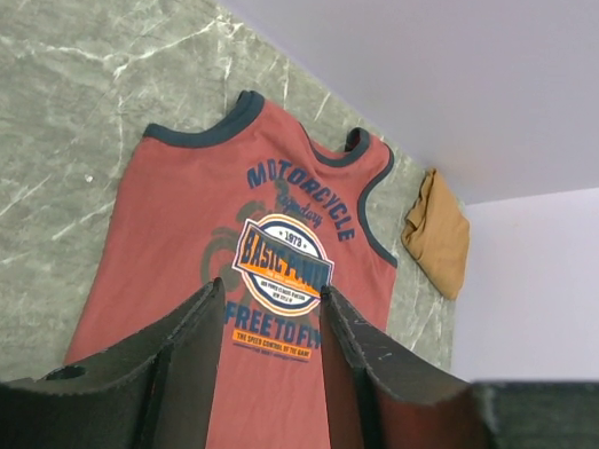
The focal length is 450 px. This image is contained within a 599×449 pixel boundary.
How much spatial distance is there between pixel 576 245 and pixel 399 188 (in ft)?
1.190

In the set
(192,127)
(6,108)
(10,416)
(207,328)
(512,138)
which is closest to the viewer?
(10,416)

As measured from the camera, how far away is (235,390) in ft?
1.705

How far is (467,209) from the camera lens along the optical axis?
3.399 ft

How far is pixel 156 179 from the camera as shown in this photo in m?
0.471

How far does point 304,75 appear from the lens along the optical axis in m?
0.664

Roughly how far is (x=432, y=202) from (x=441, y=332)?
26.4 centimetres

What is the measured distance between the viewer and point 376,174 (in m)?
0.691

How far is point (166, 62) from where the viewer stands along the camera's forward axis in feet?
1.631

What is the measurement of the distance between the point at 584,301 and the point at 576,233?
0.441 feet

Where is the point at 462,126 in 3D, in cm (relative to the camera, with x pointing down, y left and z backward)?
(-16.1, -26.8, -74.9)

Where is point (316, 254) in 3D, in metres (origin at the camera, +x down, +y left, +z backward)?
(0.044, -0.024, -0.644)

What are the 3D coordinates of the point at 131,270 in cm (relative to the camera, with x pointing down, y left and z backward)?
(4.6, 16.8, -44.3)

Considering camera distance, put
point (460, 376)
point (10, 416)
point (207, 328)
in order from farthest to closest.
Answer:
point (460, 376)
point (207, 328)
point (10, 416)

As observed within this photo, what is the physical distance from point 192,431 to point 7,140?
1.223 ft

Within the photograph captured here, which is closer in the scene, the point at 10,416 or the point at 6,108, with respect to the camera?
the point at 10,416

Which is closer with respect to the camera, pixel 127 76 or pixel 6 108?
pixel 6 108

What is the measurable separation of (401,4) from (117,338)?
48.1 centimetres

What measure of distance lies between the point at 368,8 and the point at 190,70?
22.3cm

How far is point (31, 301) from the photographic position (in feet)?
1.232

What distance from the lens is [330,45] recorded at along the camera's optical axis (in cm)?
61.0

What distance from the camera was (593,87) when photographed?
609 millimetres

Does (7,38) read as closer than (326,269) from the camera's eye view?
Yes
